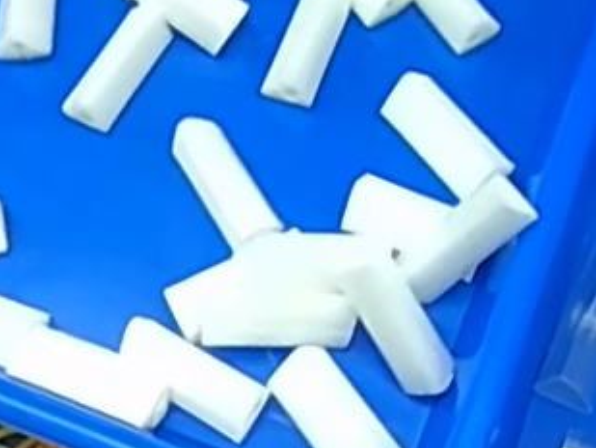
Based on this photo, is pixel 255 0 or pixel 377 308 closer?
pixel 377 308

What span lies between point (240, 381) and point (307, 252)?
0.143ft

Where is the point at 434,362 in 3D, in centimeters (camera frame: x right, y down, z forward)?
(4.1, 4.1, 32.6)

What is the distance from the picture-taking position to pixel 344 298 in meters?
0.331

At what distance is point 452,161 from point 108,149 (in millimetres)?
117

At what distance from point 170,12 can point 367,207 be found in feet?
0.335

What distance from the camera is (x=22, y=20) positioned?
0.391 m

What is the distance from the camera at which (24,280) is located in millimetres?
355

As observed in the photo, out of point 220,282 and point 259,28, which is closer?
point 220,282

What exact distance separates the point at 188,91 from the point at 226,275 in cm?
8.4

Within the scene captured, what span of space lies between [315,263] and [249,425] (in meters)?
0.052

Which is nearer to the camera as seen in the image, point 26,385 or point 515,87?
point 26,385

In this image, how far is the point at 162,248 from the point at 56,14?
3.99 inches

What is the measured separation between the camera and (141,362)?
0.331 metres

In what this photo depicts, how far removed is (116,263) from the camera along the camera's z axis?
0.358 meters

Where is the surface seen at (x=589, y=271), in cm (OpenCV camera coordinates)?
(9.3, 1.5, 35.0)

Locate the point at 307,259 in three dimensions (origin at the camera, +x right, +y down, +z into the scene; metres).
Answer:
(0.003, 0.011, 0.328)

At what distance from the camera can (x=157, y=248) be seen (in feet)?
1.182

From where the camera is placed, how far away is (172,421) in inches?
13.10

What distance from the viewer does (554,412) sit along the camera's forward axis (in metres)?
0.333

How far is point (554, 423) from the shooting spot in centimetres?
33.2
